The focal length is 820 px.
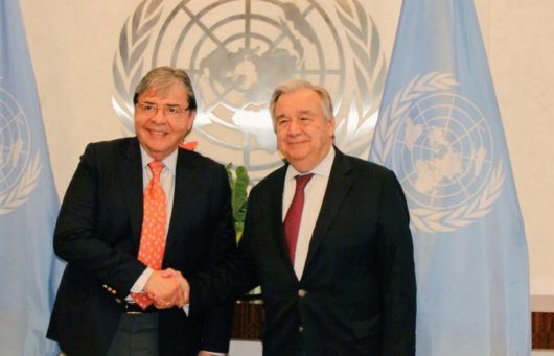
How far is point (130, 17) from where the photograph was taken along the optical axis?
11.6 feet

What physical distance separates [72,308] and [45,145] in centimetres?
86

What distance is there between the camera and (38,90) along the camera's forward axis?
3.48 meters

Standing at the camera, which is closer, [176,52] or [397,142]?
[397,142]

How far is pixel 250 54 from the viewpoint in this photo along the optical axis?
350cm

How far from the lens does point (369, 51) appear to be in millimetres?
3486

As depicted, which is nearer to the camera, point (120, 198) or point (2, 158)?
point (120, 198)

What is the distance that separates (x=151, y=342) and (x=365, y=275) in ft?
2.29

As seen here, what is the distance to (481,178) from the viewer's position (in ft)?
9.71

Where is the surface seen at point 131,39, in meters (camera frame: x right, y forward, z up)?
(-0.63, 3.53, 0.60)

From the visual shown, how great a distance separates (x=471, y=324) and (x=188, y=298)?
42.6 inches

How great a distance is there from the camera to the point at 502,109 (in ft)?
11.3

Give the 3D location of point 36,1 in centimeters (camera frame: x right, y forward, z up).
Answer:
(-105, 356, 77)

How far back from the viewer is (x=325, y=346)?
2404mm

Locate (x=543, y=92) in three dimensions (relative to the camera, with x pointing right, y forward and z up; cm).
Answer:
(110, 344, 35)

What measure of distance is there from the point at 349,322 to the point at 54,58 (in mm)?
1913

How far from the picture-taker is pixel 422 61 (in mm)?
3018

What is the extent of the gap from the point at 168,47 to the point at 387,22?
936mm

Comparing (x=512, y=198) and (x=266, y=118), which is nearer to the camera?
(x=512, y=198)

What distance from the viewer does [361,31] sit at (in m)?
3.49

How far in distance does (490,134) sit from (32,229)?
1.75 m
